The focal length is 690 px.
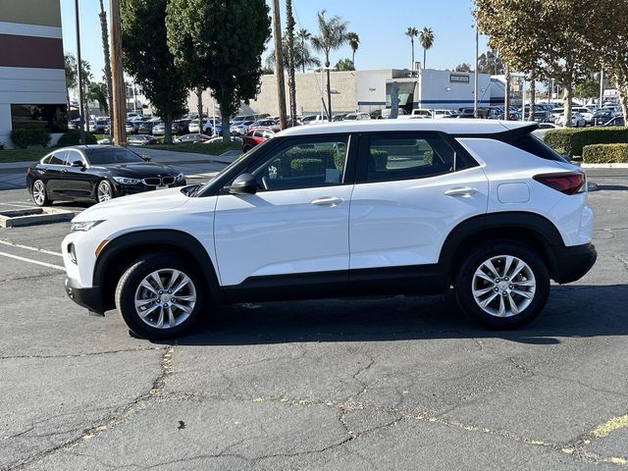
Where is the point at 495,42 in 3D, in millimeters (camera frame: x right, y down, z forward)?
(7273, -7746, 27844)

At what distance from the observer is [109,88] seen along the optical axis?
43906 millimetres

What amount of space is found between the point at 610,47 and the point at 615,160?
18.2ft

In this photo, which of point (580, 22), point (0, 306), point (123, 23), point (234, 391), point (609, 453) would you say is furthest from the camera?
point (123, 23)

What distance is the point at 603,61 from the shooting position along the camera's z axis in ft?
90.3

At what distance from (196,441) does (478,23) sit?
27.4 meters

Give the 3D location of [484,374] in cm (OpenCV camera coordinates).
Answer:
(123, 101, 503)

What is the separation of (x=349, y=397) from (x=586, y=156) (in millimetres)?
22557

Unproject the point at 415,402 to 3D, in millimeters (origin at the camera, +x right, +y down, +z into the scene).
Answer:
(666, 1098, 4547)

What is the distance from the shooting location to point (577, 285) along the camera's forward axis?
765 cm

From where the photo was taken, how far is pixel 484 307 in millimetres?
5953

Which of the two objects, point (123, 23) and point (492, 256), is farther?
point (123, 23)

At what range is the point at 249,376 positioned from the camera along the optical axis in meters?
5.13

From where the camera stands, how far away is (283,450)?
3934mm

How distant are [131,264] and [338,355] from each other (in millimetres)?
1981

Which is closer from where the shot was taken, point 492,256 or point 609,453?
point 609,453

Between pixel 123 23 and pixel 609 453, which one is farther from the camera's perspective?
pixel 123 23

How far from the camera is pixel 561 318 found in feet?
21.0

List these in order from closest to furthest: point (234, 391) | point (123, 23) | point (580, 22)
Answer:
point (234, 391)
point (580, 22)
point (123, 23)

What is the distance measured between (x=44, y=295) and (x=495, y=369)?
5.33 metres

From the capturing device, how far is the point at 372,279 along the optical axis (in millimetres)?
5863

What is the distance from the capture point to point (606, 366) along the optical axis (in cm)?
511

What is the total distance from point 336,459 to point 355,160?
2.85 meters
